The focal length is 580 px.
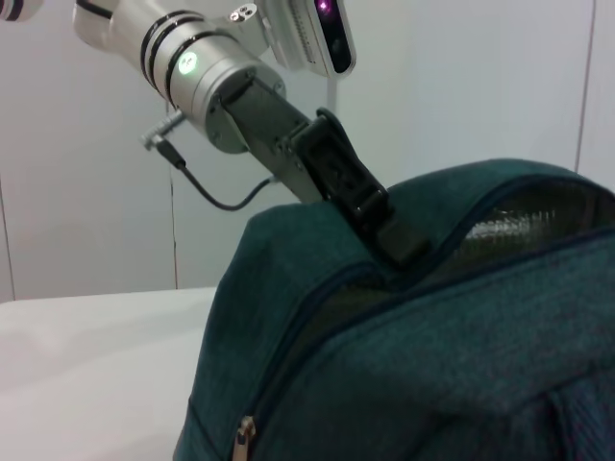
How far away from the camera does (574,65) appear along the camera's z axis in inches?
20.18

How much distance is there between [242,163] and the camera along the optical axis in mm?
1389

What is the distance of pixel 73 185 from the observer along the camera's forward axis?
52.58 inches

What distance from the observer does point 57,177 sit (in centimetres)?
132.0

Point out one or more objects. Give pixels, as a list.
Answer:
- bag [432,365]

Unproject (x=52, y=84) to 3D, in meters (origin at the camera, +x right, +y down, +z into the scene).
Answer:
(-0.552, -0.313, 1.240)

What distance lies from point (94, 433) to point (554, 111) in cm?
49.9

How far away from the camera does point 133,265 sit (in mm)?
1440

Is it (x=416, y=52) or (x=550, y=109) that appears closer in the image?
(x=550, y=109)

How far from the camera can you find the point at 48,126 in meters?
1.272

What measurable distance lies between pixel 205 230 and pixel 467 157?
896 mm

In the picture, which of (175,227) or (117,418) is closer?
(117,418)

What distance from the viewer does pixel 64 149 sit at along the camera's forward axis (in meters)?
1.299

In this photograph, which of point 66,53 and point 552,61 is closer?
point 552,61

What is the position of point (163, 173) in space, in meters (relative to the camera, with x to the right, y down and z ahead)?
(-0.351, -0.138, 1.363)

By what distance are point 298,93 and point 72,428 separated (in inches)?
35.36

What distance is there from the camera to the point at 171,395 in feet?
1.803

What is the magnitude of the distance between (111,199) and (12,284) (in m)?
0.325
